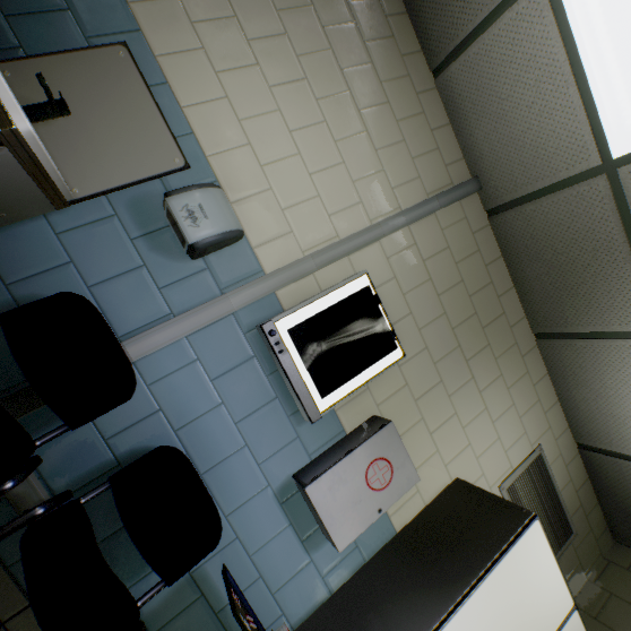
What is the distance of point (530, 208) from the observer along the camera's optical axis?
230cm

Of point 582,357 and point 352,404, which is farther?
point 582,357

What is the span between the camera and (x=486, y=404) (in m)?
2.48

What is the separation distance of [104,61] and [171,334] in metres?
1.26

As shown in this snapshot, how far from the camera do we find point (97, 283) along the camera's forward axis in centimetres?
165

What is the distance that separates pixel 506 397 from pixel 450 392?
527mm

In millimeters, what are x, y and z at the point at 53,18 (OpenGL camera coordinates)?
(-1132, 1284, -1660)

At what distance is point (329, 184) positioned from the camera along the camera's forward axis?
2.12 m

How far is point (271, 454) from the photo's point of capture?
1887 mm

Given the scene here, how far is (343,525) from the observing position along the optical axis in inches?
70.9

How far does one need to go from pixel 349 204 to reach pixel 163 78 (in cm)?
111

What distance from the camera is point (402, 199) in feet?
7.59

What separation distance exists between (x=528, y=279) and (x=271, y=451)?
2105mm

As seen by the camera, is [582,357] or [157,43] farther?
[582,357]

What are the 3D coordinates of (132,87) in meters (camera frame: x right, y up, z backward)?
(-0.84, 1.05, -1.74)

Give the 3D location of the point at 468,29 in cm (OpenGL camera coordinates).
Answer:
(91, 168, -215)

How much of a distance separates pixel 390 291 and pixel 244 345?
0.96m

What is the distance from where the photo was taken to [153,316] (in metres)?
1.72

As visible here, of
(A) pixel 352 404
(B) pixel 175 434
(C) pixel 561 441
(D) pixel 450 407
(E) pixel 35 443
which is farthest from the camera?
(C) pixel 561 441

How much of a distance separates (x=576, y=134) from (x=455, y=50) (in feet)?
3.08

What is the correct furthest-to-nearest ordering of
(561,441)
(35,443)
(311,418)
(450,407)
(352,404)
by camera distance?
1. (561,441)
2. (450,407)
3. (352,404)
4. (311,418)
5. (35,443)

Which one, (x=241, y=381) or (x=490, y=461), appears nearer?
(x=241, y=381)

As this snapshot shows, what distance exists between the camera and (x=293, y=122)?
2059 mm
